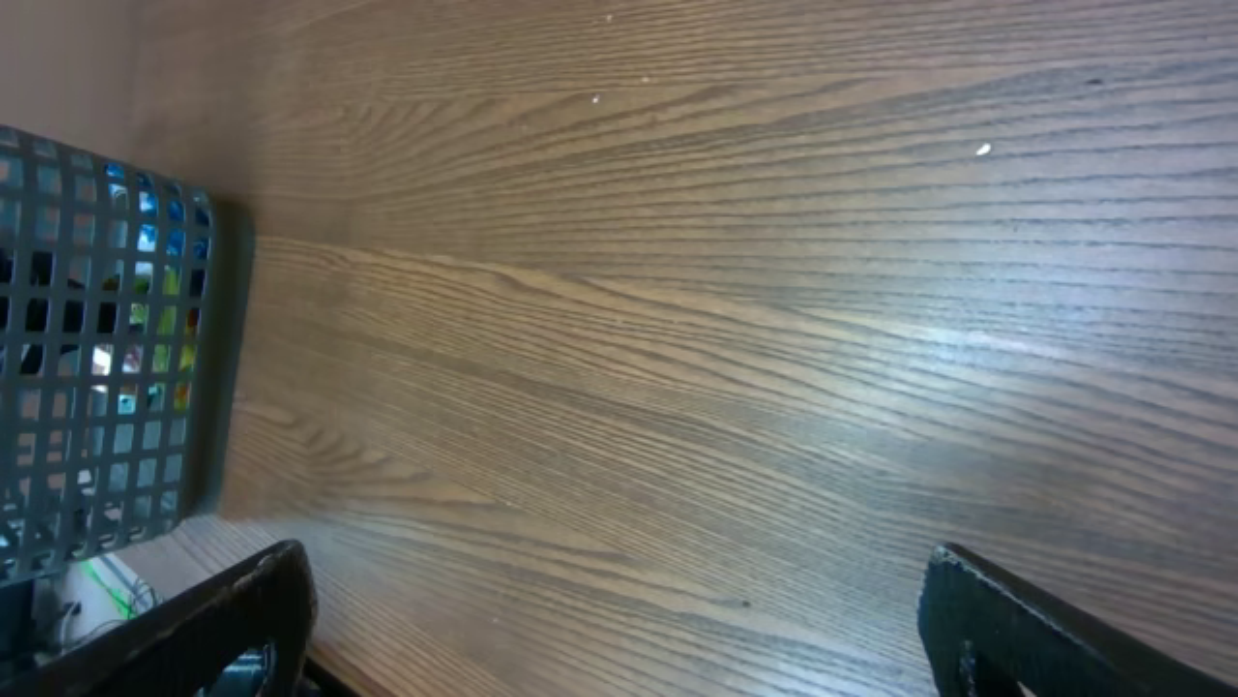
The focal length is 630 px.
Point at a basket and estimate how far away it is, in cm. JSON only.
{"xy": [122, 283], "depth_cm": 53.9}
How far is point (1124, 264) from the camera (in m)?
0.258
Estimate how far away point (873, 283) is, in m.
0.312
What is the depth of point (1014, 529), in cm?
27.6
